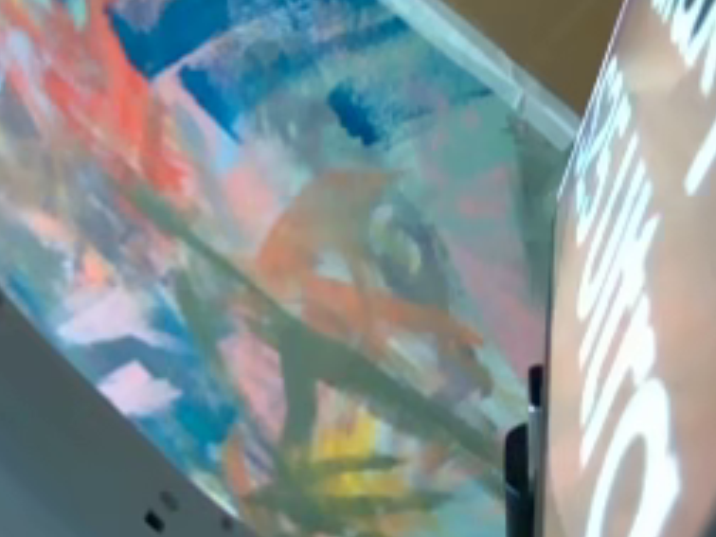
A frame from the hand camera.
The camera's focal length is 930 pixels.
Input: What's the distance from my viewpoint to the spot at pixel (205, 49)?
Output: about 944 mm
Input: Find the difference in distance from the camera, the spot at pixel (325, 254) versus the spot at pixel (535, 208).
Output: about 158 mm
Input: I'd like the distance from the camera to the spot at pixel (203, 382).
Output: about 1287 mm
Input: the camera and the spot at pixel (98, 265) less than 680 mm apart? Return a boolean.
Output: false
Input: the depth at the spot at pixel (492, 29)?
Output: about 785 mm
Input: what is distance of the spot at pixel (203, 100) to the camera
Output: about 987 mm
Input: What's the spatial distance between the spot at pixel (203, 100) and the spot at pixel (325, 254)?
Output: about 204 mm
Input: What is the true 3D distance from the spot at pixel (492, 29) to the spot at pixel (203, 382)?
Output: about 693 mm
